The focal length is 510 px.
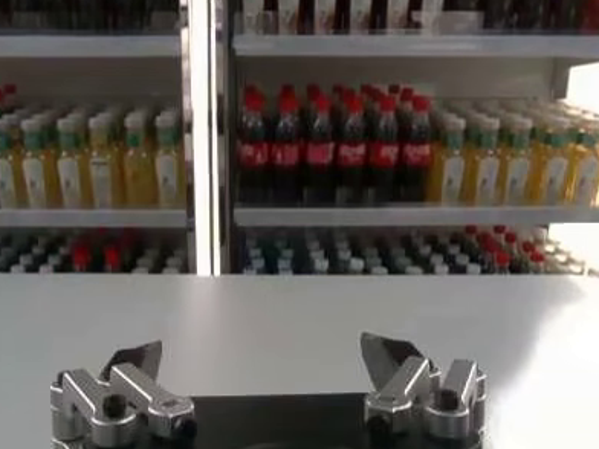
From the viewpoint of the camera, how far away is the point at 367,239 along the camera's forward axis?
4.542ft

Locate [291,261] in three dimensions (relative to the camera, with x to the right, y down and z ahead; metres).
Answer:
(-0.024, 0.091, 1.229)

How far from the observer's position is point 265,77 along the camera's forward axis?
4.442ft

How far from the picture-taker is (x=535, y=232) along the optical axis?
4.676 feet

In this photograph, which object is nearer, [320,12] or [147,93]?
[320,12]

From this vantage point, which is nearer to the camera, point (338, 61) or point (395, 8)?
point (395, 8)

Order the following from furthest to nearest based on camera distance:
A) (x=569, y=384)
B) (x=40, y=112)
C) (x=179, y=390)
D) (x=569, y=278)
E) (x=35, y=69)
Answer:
(x=35, y=69), (x=40, y=112), (x=569, y=278), (x=569, y=384), (x=179, y=390)

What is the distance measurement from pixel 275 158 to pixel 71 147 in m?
0.44

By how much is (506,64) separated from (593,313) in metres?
1.06

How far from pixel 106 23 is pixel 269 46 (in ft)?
1.14

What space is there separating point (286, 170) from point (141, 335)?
0.70 metres

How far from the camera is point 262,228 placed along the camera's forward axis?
1366mm

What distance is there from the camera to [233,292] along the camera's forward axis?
0.55 meters

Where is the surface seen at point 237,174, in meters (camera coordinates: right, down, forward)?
(-0.137, -0.107, 1.100)

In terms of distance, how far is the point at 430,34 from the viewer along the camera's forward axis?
108.0 cm

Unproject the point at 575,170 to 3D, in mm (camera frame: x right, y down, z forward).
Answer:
(590, -116, 1153)

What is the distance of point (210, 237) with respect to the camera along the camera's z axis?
100.7 centimetres

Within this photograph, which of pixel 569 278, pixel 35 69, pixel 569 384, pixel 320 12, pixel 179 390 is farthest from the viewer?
pixel 35 69

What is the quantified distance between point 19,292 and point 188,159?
0.50 metres

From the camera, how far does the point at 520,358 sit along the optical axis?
1.492 feet

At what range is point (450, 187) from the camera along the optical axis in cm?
114.6

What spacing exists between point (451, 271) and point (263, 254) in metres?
0.45

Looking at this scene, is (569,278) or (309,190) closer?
(569,278)
